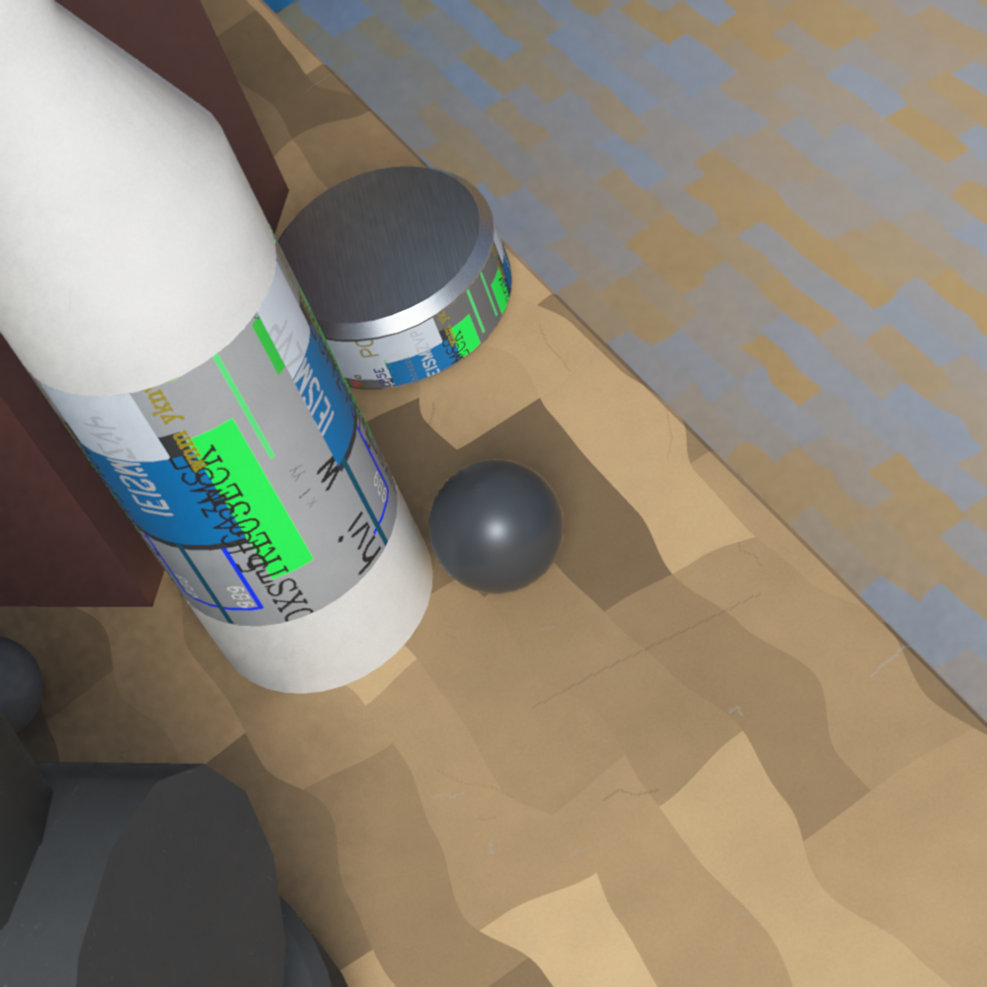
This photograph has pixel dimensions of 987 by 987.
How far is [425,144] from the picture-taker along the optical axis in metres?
2.174

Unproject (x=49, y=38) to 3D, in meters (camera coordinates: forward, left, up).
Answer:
(0.427, 0.102, 0.105)

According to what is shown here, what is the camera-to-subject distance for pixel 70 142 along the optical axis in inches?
17.06

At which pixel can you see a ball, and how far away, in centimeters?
(496, 526), 56.4 centimeters

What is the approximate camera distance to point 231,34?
2.688 feet

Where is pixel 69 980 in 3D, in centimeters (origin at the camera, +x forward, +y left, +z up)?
(37.8, 8.7, -10.0)

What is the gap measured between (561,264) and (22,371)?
1.472 meters

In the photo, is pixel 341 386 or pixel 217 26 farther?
pixel 217 26

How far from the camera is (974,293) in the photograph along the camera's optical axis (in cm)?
182.4

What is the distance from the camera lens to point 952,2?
2087 mm

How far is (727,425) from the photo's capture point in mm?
1803

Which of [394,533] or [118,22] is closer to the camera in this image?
[394,533]

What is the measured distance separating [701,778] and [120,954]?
0.656ft

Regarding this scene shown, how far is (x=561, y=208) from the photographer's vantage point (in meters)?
2.049

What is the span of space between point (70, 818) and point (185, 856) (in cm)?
3.2

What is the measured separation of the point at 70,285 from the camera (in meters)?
0.448

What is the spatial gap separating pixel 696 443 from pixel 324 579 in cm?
13.9

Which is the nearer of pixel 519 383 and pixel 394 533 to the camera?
pixel 394 533
